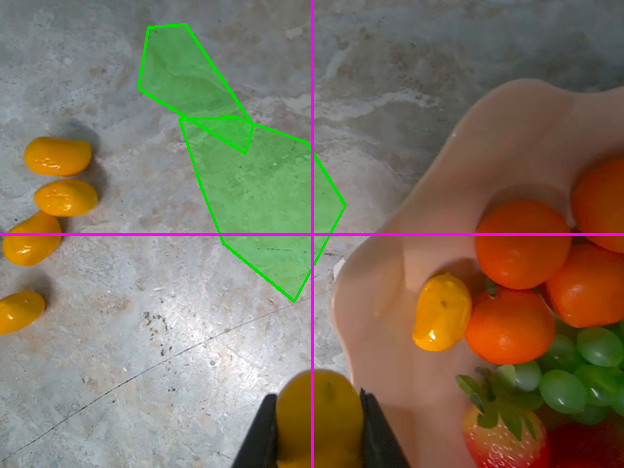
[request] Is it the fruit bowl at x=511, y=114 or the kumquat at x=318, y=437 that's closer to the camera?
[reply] the kumquat
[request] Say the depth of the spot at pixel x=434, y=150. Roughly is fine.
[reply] 19 centimeters
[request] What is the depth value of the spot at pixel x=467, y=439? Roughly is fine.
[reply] 17 centimeters
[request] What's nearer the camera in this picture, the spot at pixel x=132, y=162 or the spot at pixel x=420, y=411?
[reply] the spot at pixel x=420, y=411
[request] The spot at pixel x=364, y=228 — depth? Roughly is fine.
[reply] 20 centimeters
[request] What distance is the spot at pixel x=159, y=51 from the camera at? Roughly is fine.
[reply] 21 centimeters
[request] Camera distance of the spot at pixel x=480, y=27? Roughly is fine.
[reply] 18 centimeters
